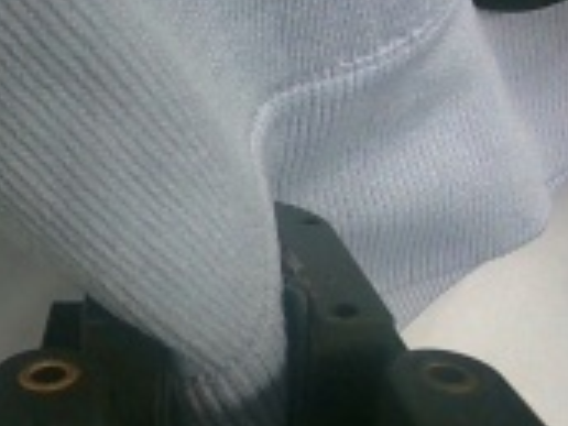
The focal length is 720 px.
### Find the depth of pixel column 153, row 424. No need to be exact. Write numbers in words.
Seventy-five millimetres

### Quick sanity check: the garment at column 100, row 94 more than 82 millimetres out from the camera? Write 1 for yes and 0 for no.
0

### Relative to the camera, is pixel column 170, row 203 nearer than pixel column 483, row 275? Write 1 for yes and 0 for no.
1

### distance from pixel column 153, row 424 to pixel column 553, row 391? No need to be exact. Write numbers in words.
One hundred seventy-four millimetres

